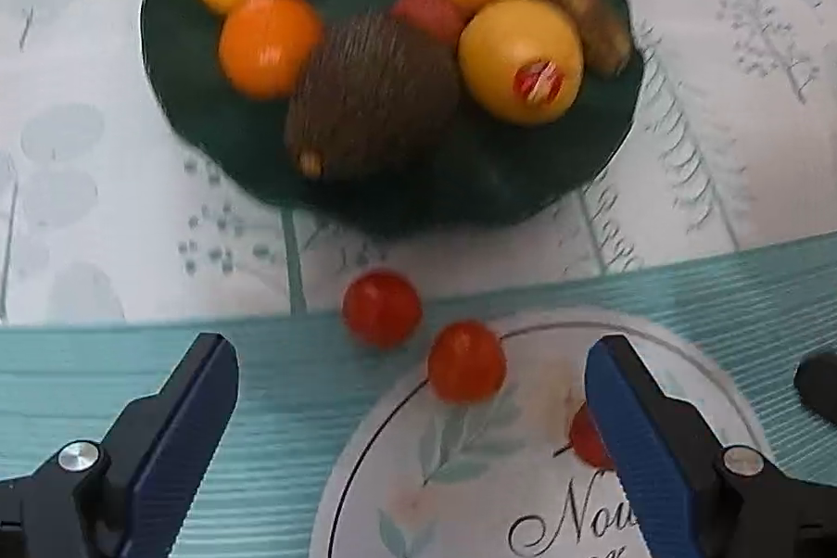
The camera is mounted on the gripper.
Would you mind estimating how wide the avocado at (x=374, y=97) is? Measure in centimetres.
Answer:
5.4
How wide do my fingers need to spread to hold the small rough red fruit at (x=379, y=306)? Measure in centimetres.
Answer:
2.7
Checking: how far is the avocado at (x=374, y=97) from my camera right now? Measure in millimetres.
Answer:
191
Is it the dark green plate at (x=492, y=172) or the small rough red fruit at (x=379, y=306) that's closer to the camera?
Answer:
small rough red fruit
